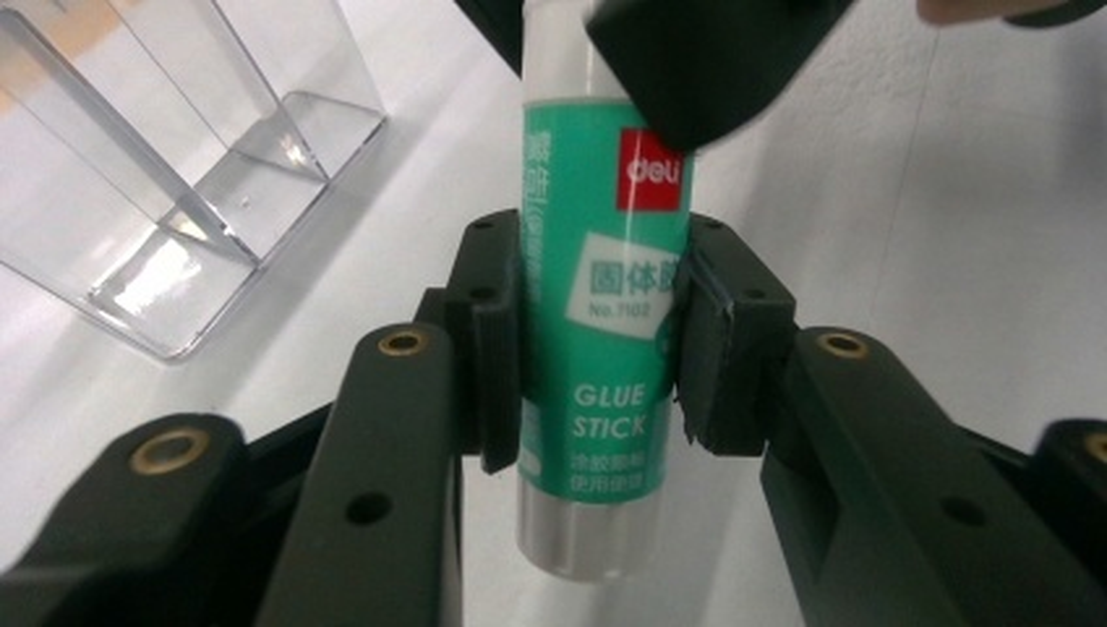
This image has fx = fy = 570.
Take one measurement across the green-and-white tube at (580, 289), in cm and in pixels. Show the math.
Actual size ≈ 2.4 cm
Edges: (526, 289), (672, 290)
Apparent size = √((672 - 526)² + (290 - 289)²) = 146 px
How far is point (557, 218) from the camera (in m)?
0.087
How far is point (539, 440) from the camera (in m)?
0.097
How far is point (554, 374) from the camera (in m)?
0.093
